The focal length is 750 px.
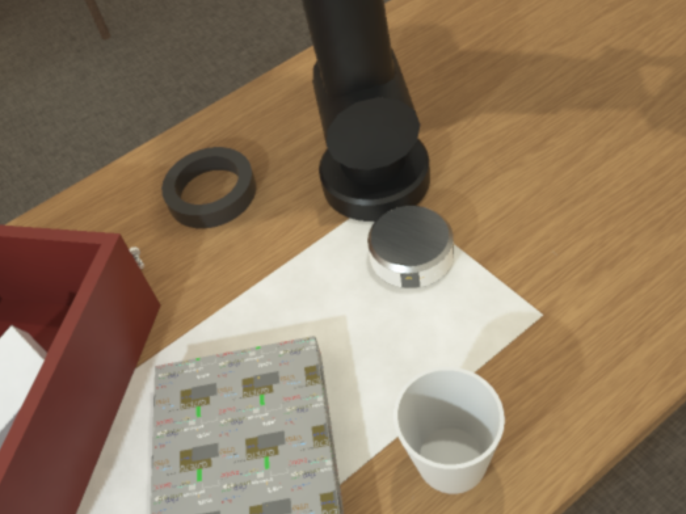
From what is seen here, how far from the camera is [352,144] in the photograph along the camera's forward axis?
0.721m

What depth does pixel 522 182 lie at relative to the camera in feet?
2.668

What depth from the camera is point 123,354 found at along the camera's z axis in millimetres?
710

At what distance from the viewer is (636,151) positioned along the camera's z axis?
0.818 meters

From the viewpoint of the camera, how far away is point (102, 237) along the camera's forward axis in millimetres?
682

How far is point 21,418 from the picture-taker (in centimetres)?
57.8

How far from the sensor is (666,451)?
128.5 cm

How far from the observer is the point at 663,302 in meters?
0.704
